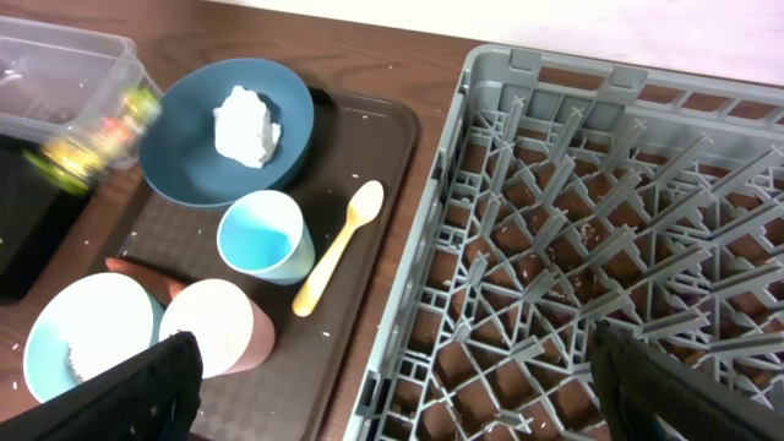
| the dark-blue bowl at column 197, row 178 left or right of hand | left |
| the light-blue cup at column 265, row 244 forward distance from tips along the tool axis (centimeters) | 27.1 |
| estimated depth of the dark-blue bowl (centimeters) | 46.8 |
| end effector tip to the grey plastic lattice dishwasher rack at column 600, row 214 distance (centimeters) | 37.0 |
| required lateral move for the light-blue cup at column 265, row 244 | left |
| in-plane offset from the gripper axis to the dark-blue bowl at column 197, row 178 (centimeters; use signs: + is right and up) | (-22.8, -8.0) |
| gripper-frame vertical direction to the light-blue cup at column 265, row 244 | down |
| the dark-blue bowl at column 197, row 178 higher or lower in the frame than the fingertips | higher |
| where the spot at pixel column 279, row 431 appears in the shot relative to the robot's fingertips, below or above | below |
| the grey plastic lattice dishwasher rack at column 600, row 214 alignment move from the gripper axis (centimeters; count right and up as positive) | (21.0, -9.0) |
